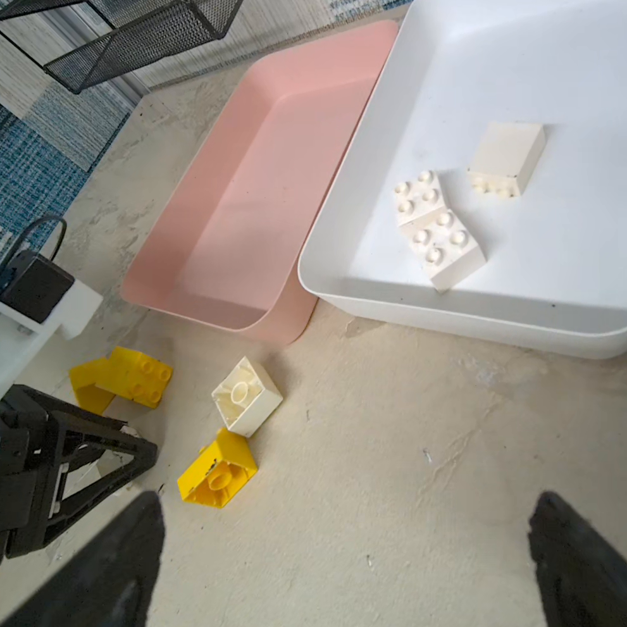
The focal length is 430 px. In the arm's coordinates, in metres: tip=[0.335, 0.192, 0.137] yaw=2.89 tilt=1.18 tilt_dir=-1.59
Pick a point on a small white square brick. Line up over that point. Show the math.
Small white square brick: at (513, 143)
Spot straight below the gripper: (482, 571)
Error right in the image ≈ 0.064 m
Error up in the image ≈ 0.197 m
Image right, in the arm's axes = (cos(yaw), sin(yaw)) = (cos(2.89), sin(2.89)) = (-0.969, 0.249)
Image up, in the arm's axes = (-sin(yaw), cos(yaw)) = (-0.249, -0.969)
Move = error right · image right + error up · image up = 0.064 · (-0.969, 0.249) + 0.197 · (-0.249, -0.969) = (-0.111, -0.175) m
Target = tip + move = (0.335, 0.192) + (-0.111, -0.175) = (0.224, 0.017) m
Length of the move = √((-0.111)² + (-0.175)²) = 0.207 m
Already lined up (within 0.02 m)? 0.207 ≥ 0.02, so no
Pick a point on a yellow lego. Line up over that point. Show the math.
Yellow lego: at (222, 469)
Spot straight below the gripper: (482, 571)
Error right in the image ≈ -0.133 m
Error up in the image ≈ 0.050 m
Image right, in the arm's axes = (cos(yaw), sin(yaw)) = (cos(2.89), sin(2.89)) = (-0.969, 0.249)
Image up, in the arm's axes = (-sin(yaw), cos(yaw)) = (-0.249, -0.969)
Move = error right · image right + error up · image up = -0.133 · (-0.969, 0.249) + 0.050 · (-0.249, -0.969) = (0.116, -0.082) m
Target = tip + move = (0.335, 0.192) + (0.116, -0.082) = (0.451, 0.110) m
Length of the move = √(0.116² + (-0.082)²) = 0.142 m
Already lined up (within 0.02 m)? 0.142 ≥ 0.02, so no
